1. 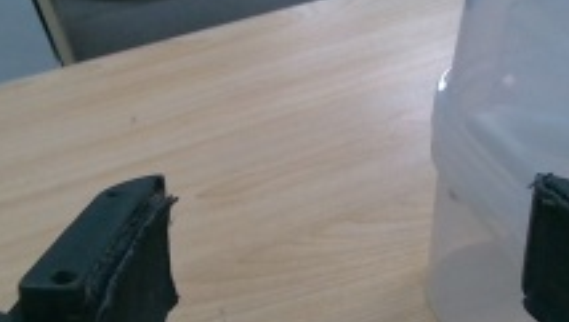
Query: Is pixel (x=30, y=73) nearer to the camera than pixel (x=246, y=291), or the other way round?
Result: Pixel (x=246, y=291).
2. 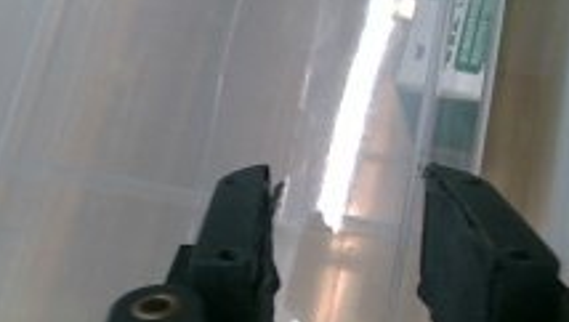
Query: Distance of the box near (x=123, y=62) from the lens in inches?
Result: 13.1 inches.
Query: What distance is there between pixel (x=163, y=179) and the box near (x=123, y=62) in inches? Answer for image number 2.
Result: 3.0 inches.
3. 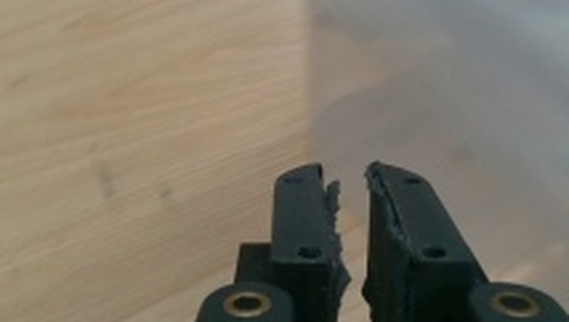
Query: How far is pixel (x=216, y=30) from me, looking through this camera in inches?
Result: 11.5 inches.
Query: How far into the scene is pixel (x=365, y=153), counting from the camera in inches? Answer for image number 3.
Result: 9.7 inches.
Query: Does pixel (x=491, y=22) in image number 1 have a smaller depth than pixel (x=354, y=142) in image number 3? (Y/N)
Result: Y.
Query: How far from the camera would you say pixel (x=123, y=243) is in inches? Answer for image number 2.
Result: 12.0 inches.
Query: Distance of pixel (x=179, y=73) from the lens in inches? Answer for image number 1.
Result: 17.0 inches.
